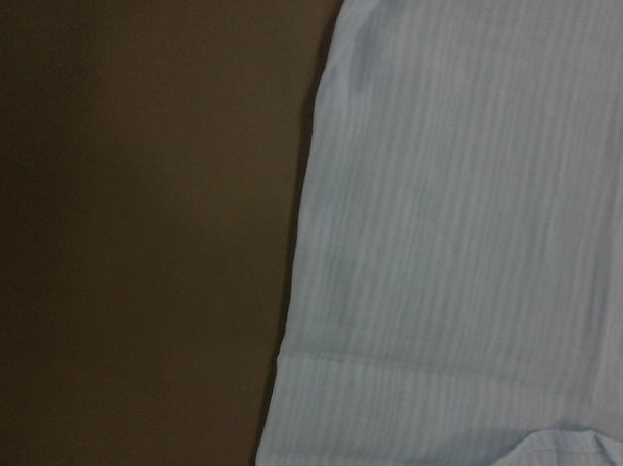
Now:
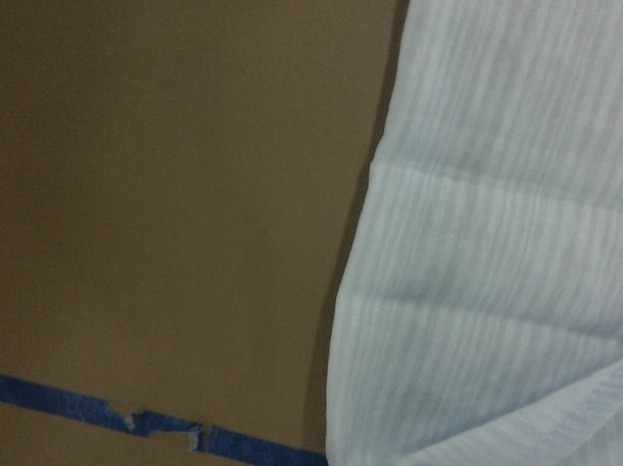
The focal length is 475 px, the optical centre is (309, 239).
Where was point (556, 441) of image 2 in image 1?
out of view
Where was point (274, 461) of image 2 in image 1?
out of view
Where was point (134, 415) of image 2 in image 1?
out of view
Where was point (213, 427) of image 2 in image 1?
out of view
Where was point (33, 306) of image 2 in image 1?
out of view
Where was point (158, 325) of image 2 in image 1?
out of view
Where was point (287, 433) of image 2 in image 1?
out of view
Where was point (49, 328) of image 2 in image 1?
out of view
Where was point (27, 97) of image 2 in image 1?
out of view
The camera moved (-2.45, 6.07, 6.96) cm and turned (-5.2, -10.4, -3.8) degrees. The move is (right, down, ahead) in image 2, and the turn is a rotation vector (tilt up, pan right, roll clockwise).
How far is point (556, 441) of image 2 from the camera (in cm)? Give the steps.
Same point in image 1: out of view, so can't triangulate
Depth by eye ≈ 15.7 cm
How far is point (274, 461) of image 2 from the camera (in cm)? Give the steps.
Same point in image 1: out of view, so can't triangulate
Depth by eye ≈ 16.6 cm
